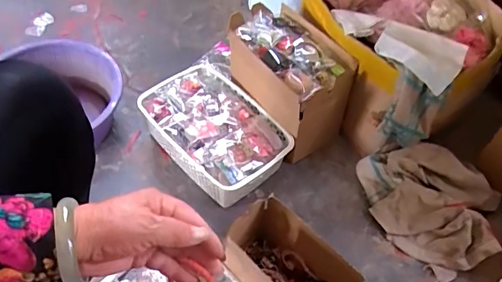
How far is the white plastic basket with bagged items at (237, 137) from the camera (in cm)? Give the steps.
Endpoints: (163, 80), (264, 180)
True span ≈ 28.8 cm
Apparent span = sqrt((264 - 163)^2 + (180 - 80)^2) = 142 px
Focal length ≈ 440 px
Distance from the camera = focal length * true span / apparent span = 440 * 28.8 / 142 = 89.2 cm
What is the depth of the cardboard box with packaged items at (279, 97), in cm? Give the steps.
Endpoints: (235, 12), (323, 145)
True span ≈ 32.8 cm
Apparent span = sqrt((323 - 235)^2 + (145 - 12)^2) = 159 px
Distance from the camera = focal length * true span / apparent span = 440 * 32.8 / 159 = 90.8 cm
